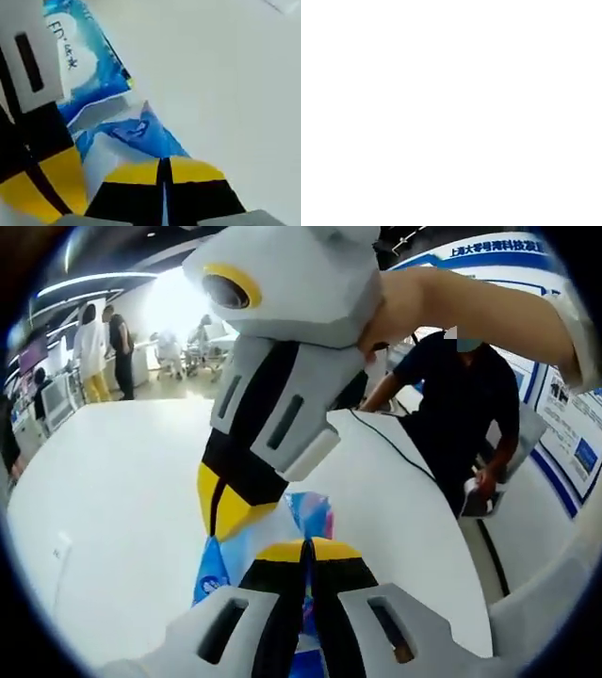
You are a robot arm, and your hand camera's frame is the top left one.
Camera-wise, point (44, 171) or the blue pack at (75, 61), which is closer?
point (44, 171)
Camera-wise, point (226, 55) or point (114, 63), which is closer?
point (114, 63)
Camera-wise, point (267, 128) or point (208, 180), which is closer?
point (208, 180)
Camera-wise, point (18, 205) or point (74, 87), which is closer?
point (18, 205)
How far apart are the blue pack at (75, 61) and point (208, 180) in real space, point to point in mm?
around 181 millimeters
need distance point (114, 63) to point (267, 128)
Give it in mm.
around 164 millimeters
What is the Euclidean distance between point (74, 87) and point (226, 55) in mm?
around 170 millimeters
